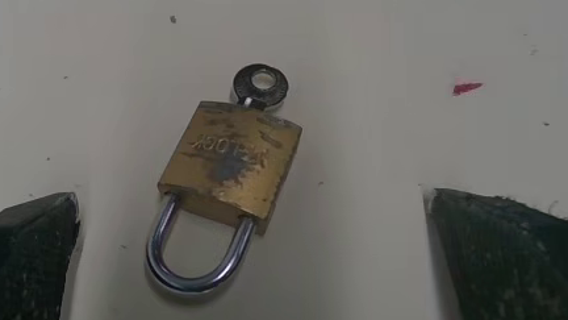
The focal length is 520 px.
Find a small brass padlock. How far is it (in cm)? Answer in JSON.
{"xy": [232, 160], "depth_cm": 10.0}
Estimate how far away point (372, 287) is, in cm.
9.7
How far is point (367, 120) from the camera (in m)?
0.115
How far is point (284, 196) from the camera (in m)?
0.108
